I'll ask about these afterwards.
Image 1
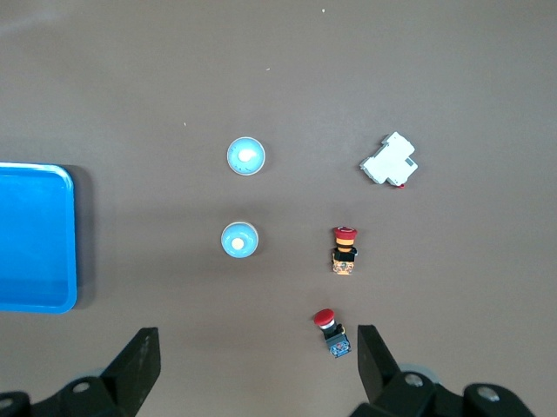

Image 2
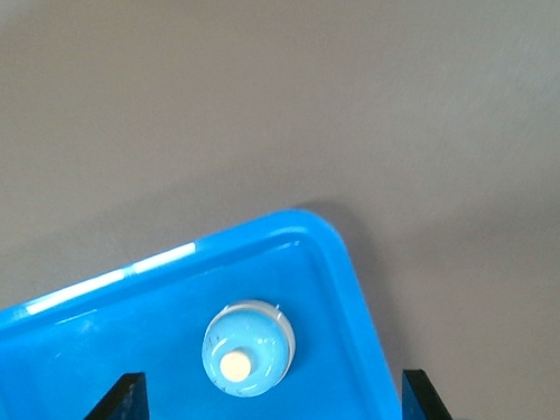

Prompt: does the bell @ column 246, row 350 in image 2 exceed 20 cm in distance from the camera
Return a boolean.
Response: True

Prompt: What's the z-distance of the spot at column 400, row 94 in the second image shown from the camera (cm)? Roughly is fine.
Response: ~29 cm

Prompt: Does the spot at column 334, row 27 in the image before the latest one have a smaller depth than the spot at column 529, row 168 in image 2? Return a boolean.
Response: False

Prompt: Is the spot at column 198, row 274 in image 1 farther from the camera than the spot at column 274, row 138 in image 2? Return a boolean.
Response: True

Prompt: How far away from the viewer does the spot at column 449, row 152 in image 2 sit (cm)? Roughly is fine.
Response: ~29 cm

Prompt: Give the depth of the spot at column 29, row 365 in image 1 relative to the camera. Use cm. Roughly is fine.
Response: ~64 cm

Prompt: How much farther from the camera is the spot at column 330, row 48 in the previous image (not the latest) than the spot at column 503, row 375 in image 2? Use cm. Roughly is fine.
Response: 26 cm

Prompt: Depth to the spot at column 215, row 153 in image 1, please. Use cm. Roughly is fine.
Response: ~58 cm

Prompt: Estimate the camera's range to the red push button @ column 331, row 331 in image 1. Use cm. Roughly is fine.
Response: ~59 cm

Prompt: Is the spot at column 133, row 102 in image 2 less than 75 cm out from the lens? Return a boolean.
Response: True

